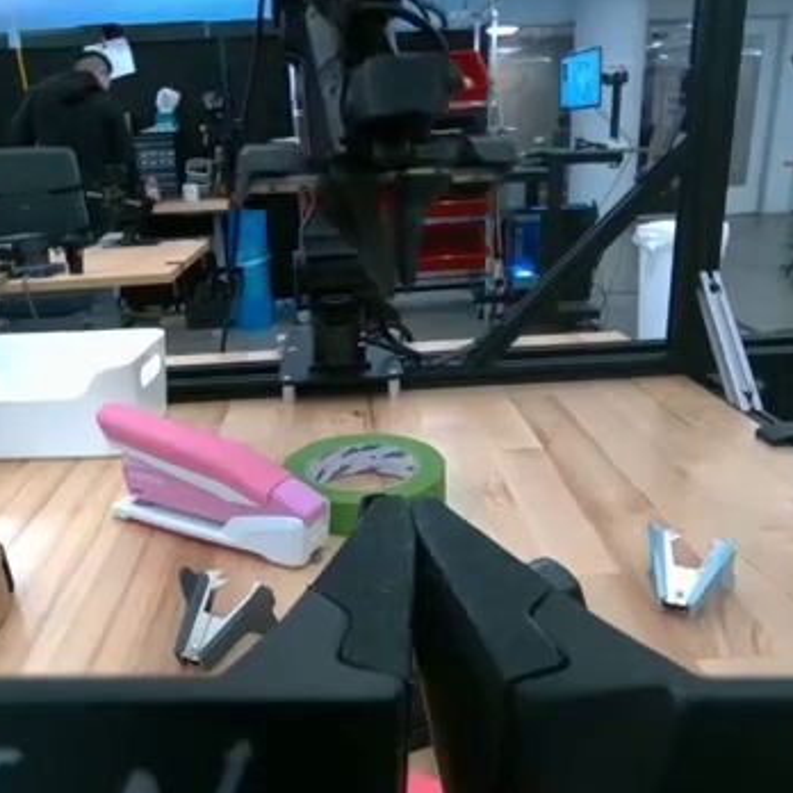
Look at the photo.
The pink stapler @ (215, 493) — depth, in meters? About 0.473 meters.
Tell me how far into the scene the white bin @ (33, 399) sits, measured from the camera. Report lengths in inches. About 23.8 inches.
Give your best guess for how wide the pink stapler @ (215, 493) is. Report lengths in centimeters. About 6.8 centimeters.
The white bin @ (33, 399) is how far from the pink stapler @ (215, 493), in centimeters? About 22.6 centimeters.
